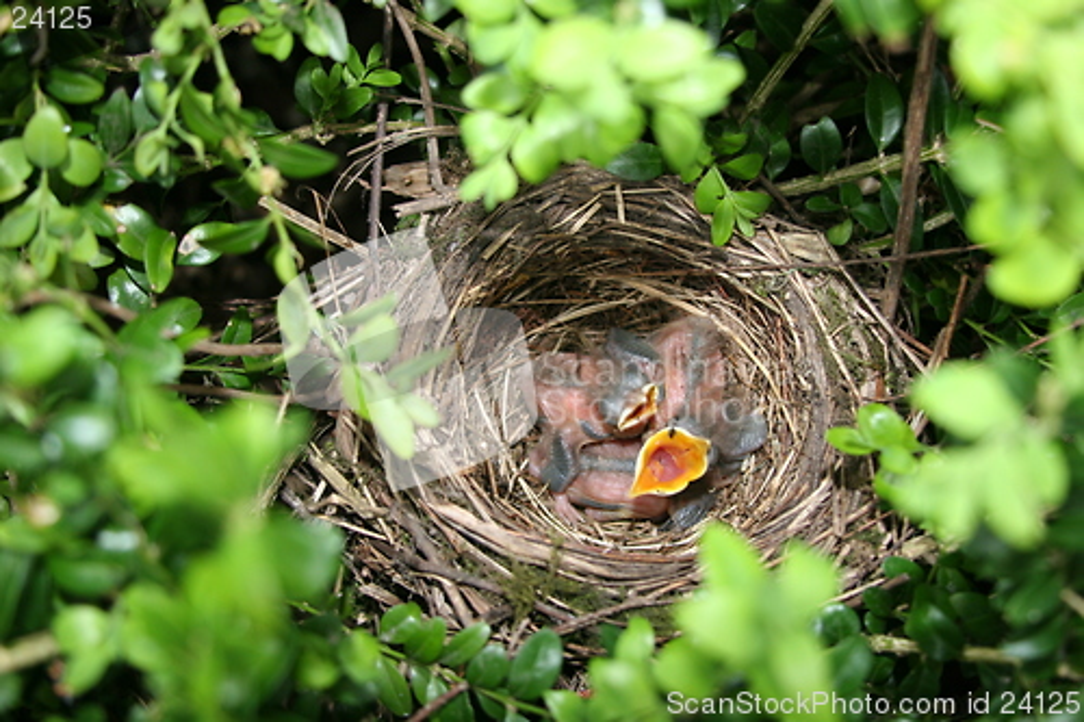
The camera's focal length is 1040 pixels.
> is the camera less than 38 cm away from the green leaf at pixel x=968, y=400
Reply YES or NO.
YES
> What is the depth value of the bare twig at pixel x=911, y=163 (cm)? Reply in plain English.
Estimated at 26.2 cm.
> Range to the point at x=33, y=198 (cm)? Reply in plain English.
The camera is 23.1 cm from the point at x=33, y=198.
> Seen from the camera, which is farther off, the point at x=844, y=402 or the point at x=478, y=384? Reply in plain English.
The more distant is the point at x=478, y=384.
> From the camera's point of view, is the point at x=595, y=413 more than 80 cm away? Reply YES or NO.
NO
